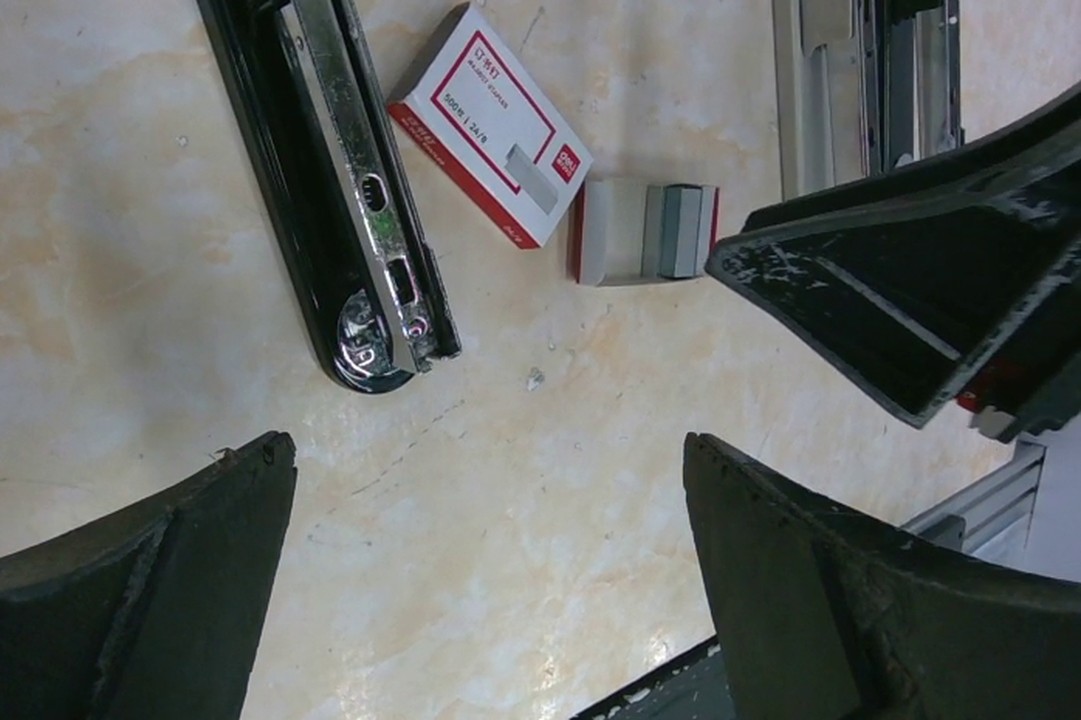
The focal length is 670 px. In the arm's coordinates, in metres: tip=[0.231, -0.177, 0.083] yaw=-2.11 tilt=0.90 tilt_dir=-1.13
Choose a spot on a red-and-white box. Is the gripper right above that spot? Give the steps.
Red-and-white box: pixel (470, 107)
Going straight down, the gripper lands at: (360, 397)
Error right in the picture ≈ 0.031 m
Error up in the picture ≈ 0.086 m
Picture right, in the arm's axes = (cos(yaw), sin(yaw)) = (cos(-2.11), sin(-2.11)) = (-0.513, -0.858)
Picture up, in the arm's axes = (-sin(yaw), cos(yaw)) = (0.858, -0.513)
Move = error right × picture right + error up × picture up = 0.031 × (-0.513, -0.858) + 0.086 × (0.858, -0.513) = (0.058, -0.071) m
New position = tip + move = (0.231, -0.177) + (0.058, -0.071) = (0.289, -0.248) m
Length of the move = √(0.058² + (-0.071)²) = 0.092 m
Lined up (within 0.02 m)? 0.092 ≥ 0.02, so no
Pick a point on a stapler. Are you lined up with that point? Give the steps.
Stapler: pixel (287, 34)
Going straight down, the gripper lands at: (360, 397)
Error right in the picture ≈ -0.027 m
Error up in the picture ≈ 0.093 m
Picture right, in the arm's axes = (cos(yaw), sin(yaw)) = (cos(-2.11), sin(-2.11)) = (-0.513, -0.858)
Picture up, in the arm's axes = (-sin(yaw), cos(yaw)) = (0.858, -0.513)
Move = error right × picture right + error up × picture up = -0.027 × (-0.513, -0.858) + 0.093 × (0.858, -0.513) = (0.094, -0.025) m
New position = tip + move = (0.231, -0.177) + (0.094, -0.025) = (0.325, -0.202) m
Length of the move = √(0.094² + (-0.025)²) = 0.097 m
Lined up (within 0.02 m)? 0.097 ≥ 0.02, so no
